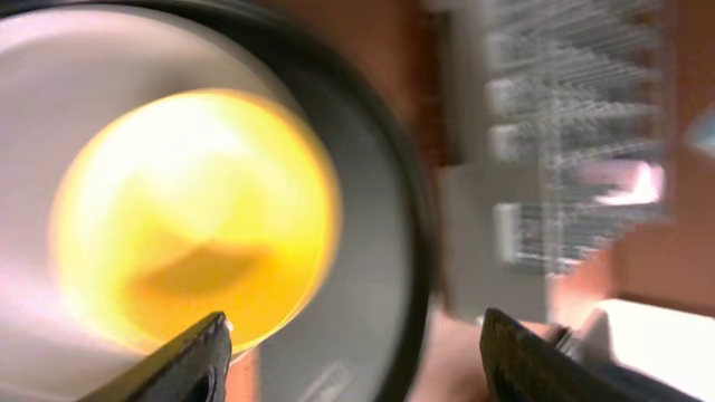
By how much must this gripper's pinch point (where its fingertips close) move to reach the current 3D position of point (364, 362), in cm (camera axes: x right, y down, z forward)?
(0.6, 10.1, 21.0)

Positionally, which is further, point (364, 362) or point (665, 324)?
point (665, 324)

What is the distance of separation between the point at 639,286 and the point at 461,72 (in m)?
0.694

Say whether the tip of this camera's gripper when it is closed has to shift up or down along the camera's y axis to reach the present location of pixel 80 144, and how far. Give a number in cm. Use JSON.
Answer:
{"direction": "up", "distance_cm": 6.2}

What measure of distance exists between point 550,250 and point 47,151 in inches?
13.57

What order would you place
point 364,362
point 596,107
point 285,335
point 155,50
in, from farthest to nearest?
1. point 596,107
2. point 364,362
3. point 285,335
4. point 155,50

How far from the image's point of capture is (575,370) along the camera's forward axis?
0.063 metres

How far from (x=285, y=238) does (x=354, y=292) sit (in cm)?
10.1

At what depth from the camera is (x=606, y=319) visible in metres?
0.719

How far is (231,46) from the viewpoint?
22.4cm

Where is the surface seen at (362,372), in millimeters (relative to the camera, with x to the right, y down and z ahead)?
(4, 143, 303)

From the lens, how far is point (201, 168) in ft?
0.677

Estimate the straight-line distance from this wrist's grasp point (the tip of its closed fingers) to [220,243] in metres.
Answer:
0.140

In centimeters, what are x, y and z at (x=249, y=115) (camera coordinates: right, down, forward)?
(-5.5, -4.4, 18.4)

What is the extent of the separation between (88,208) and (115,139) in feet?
0.120

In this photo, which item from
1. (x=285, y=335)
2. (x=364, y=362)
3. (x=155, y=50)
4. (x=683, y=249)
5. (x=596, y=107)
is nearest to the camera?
(x=155, y=50)

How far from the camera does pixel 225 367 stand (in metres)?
0.093

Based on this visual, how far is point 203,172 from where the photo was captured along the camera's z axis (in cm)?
20.7

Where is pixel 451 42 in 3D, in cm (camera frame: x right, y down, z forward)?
(8.9, -15.1, 34.2)

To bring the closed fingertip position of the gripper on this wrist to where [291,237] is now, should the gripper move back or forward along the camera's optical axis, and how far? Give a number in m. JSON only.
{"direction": "forward", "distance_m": 0.122}

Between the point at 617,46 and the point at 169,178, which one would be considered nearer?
the point at 169,178

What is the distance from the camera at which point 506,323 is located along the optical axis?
0.270ft

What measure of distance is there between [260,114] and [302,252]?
0.264 ft

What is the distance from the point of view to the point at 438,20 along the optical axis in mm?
353

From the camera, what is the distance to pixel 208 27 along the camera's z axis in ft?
0.686

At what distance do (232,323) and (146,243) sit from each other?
0.061 meters

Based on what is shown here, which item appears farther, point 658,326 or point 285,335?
point 658,326
